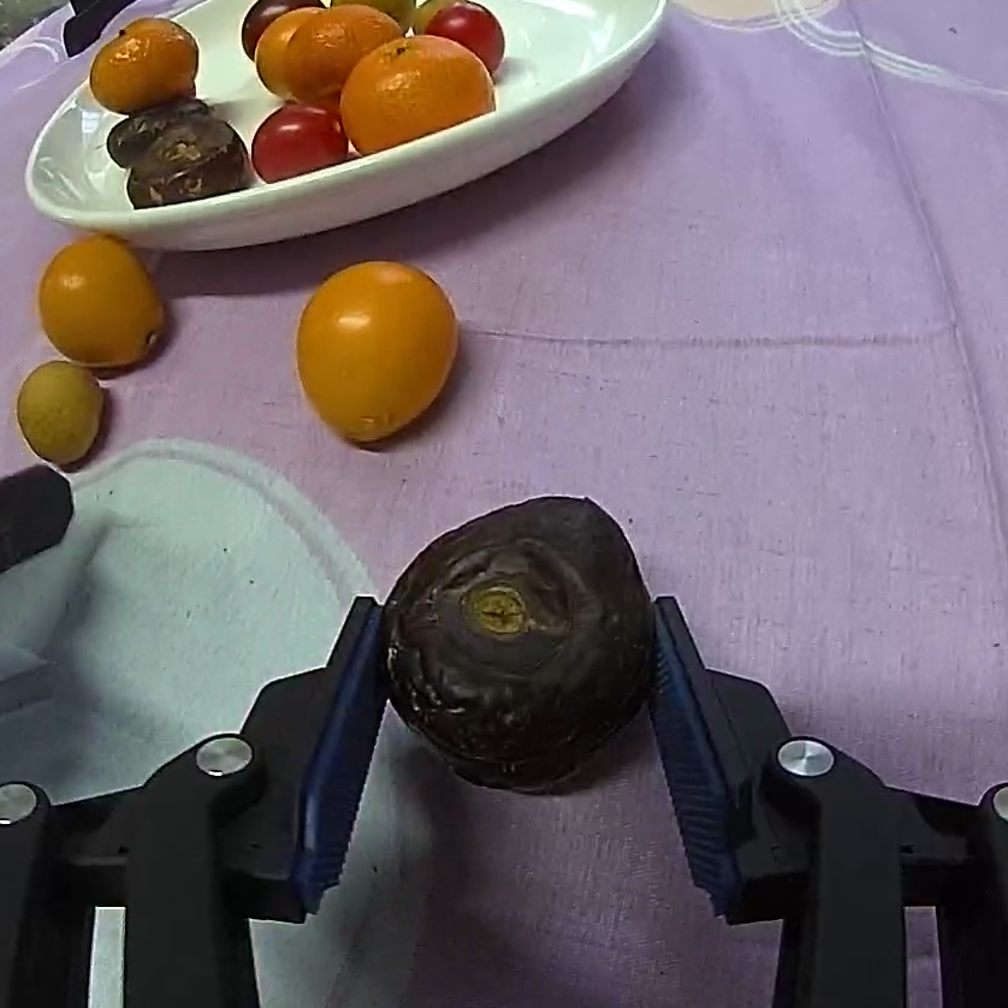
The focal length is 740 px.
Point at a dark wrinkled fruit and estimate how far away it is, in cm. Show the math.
Pixel: (521, 646)
Endpoints: (389, 672), (654, 625)
Span in pixels = sqrt((654 - 389)^2 + (672 - 625)^2) = 269 px
True span ≈ 4.1 cm
Depth = focal length * true span / span in pixels = 740 * 4.1 / 269 = 11.3 cm
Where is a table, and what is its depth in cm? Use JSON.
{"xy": [936, 454], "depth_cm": 14.3}
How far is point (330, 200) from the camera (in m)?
0.178
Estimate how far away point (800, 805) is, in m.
0.070
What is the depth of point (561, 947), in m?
0.099
